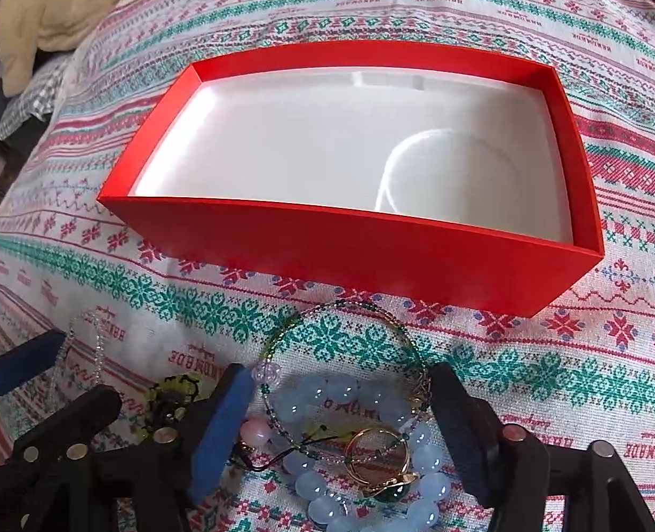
(1) The surface at column 272, row 362: more than 20 cm from the lens or not?
Solution: Nope
(2) Nearer to camera: the surface at column 320, row 269, or the surface at column 584, row 235? Tell me briefly.
Solution: The surface at column 584, row 235 is closer.
(3) How far does the camera sit from the surface at column 425, row 163? Tell me briefly.
Solution: 11.3 cm or so.
(4) Compared with the surface at column 148, row 301, is the surface at column 422, row 440 farther from the camera?
Solution: Nope
(5) The surface at column 115, row 83 — depth? Tell me briefly.
Solution: It's 26.7 cm away.
